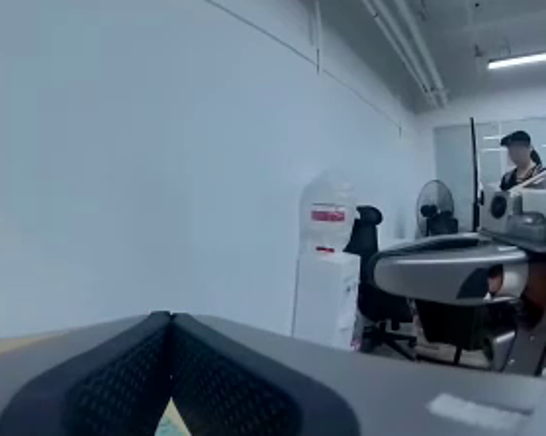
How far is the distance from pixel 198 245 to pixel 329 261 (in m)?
0.854

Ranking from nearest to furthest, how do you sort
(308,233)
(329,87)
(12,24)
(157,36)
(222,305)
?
(12,24)
(157,36)
(222,305)
(308,233)
(329,87)

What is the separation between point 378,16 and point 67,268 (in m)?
2.933

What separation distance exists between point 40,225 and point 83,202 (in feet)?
0.495

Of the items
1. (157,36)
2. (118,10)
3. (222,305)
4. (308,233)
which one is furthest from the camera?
(308,233)

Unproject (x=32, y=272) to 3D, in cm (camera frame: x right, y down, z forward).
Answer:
(-65.1, 18.1, 64.1)

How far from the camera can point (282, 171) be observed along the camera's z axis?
1.651 metres

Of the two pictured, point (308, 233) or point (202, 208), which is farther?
point (308, 233)

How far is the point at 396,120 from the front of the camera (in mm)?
3888

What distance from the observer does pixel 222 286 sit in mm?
1302

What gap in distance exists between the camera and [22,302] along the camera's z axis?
0.620 m

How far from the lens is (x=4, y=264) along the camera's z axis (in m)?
0.574

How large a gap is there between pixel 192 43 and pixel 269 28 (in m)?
0.664

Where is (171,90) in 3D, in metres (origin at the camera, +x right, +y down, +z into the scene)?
(-0.365, -0.486, 1.006)

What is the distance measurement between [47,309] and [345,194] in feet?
5.136

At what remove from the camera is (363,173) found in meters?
2.755

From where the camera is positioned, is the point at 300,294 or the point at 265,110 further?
the point at 300,294

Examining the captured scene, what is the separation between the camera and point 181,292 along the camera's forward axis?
3.638 feet

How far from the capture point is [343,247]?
1836 mm

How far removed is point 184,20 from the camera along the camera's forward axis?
1.040 metres

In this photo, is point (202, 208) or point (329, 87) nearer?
point (202, 208)

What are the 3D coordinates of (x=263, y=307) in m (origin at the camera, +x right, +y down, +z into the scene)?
(-0.038, 0.472, 1.576)

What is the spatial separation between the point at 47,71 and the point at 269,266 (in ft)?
4.396
